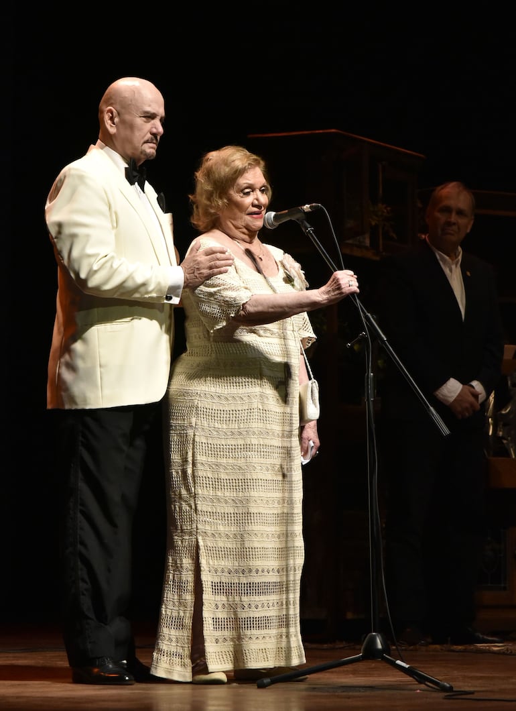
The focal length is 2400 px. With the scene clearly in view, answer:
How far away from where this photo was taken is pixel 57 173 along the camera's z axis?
1136 cm

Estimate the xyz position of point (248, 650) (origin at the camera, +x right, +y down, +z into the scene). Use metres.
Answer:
(-0.03, 0.84, 6.89)

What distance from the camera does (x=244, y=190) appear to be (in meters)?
7.43

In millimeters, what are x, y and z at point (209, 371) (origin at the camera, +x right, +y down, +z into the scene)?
(-146, 47, 7203)

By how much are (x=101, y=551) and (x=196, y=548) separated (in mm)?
349

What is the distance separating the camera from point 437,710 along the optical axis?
5.60m

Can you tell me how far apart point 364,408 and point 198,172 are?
2.95m

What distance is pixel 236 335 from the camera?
7187 millimetres

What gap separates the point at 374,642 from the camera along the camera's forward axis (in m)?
6.34

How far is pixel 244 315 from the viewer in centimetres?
698

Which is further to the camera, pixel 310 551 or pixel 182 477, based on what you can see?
pixel 310 551

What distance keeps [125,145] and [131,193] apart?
0.51ft

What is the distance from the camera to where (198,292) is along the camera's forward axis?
280 inches

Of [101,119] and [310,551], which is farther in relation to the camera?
[310,551]

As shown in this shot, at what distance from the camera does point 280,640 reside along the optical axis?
23.1ft

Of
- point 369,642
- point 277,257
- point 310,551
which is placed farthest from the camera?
point 310,551

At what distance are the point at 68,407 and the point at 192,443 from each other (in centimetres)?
45

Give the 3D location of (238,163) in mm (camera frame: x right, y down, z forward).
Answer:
(-61, -593, 7422)

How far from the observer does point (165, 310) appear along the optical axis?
7.11 meters

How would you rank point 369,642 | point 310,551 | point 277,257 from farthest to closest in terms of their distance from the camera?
point 310,551 → point 277,257 → point 369,642

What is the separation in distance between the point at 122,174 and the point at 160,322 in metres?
0.46

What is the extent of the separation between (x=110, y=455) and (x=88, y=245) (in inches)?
23.7
